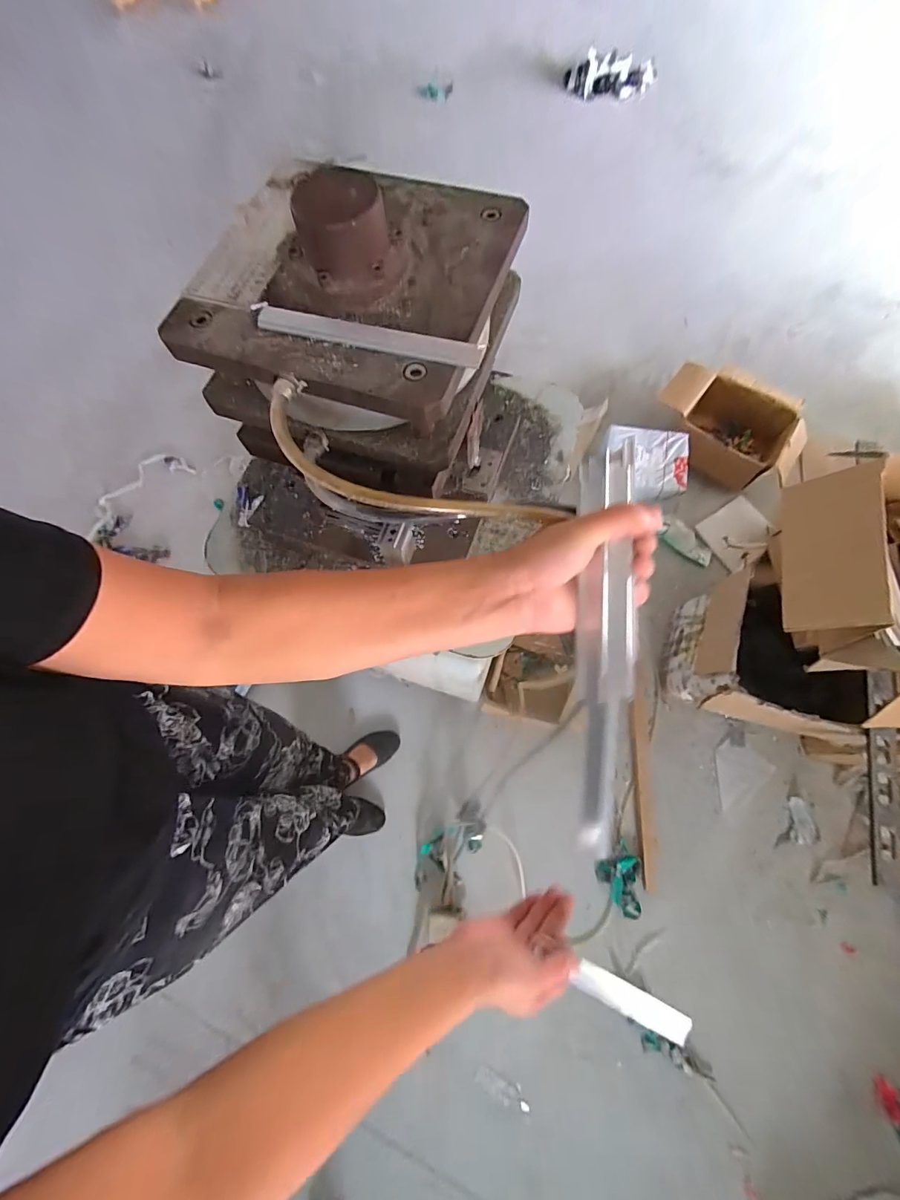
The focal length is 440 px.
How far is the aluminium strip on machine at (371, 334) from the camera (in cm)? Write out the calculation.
Endpoints: (257, 325), (486, 346)
True size ≈ 16.3 cm
Size in pixels = √((486 - 257)² + (346 - 325)²) = 230 px
Distance from the camera = focal length × true size / size in pixels = 440 × 16.3 / 230 = 31.2 cm
